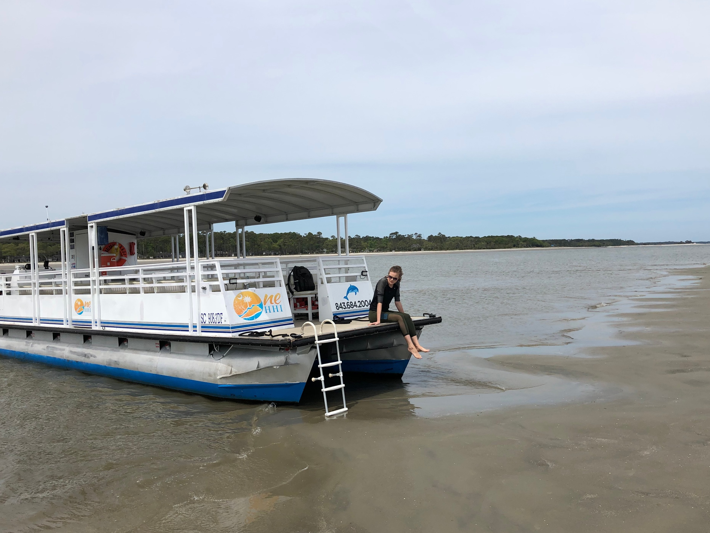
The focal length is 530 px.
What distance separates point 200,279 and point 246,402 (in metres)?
2.06

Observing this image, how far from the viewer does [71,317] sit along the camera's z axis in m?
11.5

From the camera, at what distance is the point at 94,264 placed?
11.2 meters

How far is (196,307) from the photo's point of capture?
8.51 meters

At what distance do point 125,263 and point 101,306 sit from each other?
4.29 metres

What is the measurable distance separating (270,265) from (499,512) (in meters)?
5.47

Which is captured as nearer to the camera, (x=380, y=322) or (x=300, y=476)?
(x=300, y=476)

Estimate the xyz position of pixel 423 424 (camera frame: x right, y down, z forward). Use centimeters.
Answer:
(89, 208, 693)

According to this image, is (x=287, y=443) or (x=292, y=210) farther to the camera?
(x=292, y=210)

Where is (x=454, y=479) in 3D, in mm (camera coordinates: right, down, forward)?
(970, 2075, 5139)

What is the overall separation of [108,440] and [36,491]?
1.46m

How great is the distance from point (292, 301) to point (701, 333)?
9.35 m

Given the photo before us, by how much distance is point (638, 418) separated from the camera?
6571 millimetres

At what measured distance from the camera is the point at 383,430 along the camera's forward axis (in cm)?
681

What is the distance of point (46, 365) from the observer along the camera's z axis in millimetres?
12323

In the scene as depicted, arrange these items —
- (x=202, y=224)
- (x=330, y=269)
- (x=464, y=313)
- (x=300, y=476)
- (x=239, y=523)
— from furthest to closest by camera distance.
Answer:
(x=464, y=313) > (x=202, y=224) > (x=330, y=269) > (x=300, y=476) > (x=239, y=523)

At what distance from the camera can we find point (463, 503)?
466 centimetres

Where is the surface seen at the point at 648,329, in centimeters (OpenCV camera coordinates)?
(739, 158, 1322)

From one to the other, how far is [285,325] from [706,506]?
235 inches

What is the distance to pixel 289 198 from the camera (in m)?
9.99

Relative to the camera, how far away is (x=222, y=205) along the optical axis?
1038 centimetres

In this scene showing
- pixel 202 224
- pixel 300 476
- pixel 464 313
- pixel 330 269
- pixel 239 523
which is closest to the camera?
pixel 239 523

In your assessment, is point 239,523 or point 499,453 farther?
point 499,453
